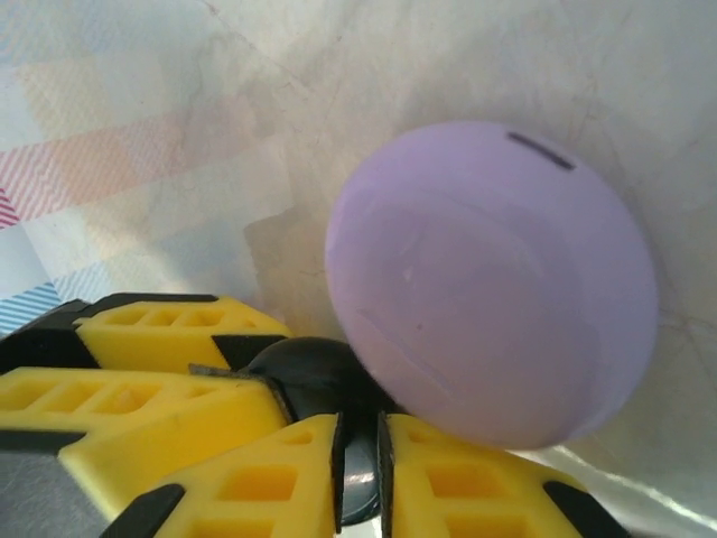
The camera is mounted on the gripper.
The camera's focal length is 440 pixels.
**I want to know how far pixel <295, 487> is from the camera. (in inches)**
2.5 inches

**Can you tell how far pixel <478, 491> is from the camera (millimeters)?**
69 millimeters

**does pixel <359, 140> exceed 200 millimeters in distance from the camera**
No

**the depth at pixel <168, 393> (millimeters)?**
92 millimeters

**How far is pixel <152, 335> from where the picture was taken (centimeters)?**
11.4 centimeters

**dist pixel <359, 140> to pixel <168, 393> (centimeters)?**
6.5 centimeters

